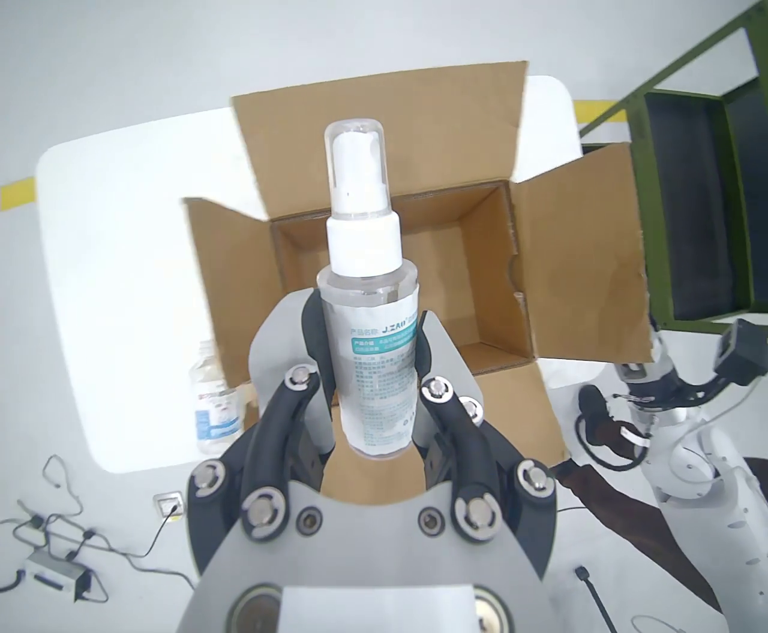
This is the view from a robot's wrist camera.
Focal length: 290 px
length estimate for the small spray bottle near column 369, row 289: 136 millimeters
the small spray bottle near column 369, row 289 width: 36 millimeters
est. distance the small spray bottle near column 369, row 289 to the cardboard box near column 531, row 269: 331 millimeters
